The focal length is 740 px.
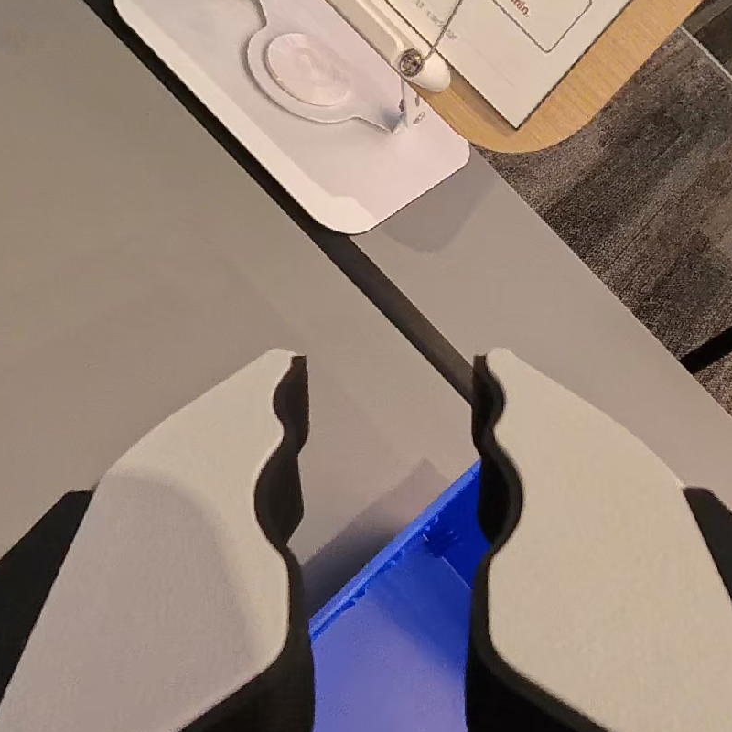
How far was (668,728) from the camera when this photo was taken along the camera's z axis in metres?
0.06

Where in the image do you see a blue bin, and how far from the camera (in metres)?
(375, 709), 0.340 metres

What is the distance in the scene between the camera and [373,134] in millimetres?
523

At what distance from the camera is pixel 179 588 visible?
8.0cm

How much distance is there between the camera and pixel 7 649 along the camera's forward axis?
74mm
